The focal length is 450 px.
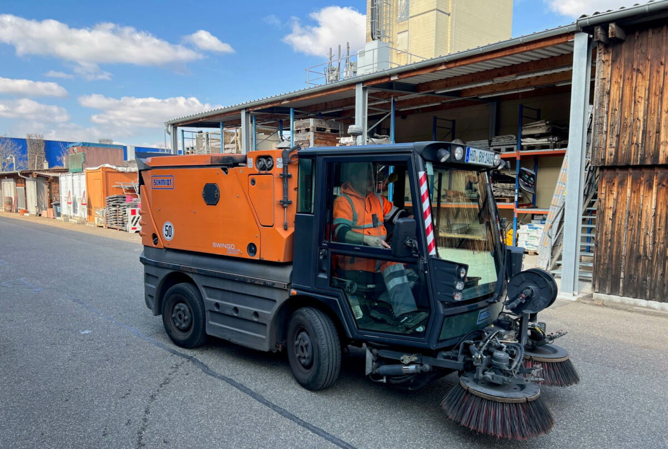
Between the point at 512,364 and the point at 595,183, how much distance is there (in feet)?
27.1

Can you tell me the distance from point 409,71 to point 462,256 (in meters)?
8.98

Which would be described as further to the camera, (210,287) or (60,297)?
(60,297)

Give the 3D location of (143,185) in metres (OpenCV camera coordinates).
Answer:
(-2.50, -0.51, 5.96)

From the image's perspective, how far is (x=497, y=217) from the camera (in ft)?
14.3

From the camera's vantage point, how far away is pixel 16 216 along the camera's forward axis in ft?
106

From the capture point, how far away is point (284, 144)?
45.7ft

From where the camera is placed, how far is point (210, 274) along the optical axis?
16.6 feet

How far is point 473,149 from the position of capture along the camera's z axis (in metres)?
3.80

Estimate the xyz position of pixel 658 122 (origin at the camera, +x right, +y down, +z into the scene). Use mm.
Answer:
(5543, -1741, 7762)

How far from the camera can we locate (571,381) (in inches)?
157

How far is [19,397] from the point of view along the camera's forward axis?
13.9 ft

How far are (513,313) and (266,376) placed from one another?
2520 mm

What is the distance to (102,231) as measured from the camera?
69.3ft

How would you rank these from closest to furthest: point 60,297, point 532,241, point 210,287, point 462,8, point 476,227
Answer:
point 476,227, point 210,287, point 60,297, point 532,241, point 462,8

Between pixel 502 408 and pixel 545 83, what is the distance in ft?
37.6

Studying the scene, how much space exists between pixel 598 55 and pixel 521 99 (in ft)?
21.4

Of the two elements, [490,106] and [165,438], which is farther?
[490,106]

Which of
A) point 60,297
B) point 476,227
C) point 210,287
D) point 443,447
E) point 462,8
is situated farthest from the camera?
point 462,8

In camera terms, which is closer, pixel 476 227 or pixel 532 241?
pixel 476 227

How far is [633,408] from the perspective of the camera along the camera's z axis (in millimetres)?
4090

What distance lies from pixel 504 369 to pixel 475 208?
4.66 ft

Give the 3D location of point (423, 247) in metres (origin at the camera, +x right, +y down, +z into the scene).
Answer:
(0.69, 0.18, 3.50)
